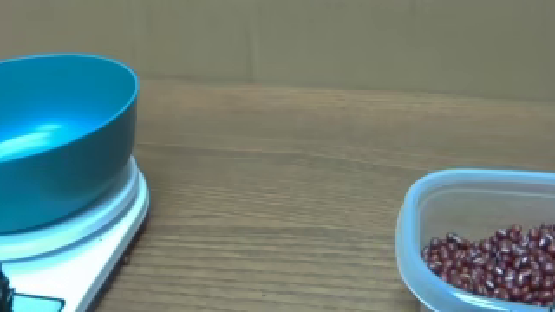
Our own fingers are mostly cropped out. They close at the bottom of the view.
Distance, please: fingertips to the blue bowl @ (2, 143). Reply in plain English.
The distance from the fingertips to the blue bowl is 41.1 cm.

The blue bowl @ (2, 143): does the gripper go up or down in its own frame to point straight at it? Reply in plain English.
In the gripper's own frame, pointing straight at the blue bowl @ (2, 143) requires the gripper to move down.

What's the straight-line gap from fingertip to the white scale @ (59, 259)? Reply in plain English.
Distance from the fingertips to the white scale: 29.9 cm.

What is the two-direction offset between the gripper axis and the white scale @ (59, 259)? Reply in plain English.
The in-plane displacement from the gripper axis to the white scale @ (59, 259) amounts to 14.2 cm left and 16.8 cm down.

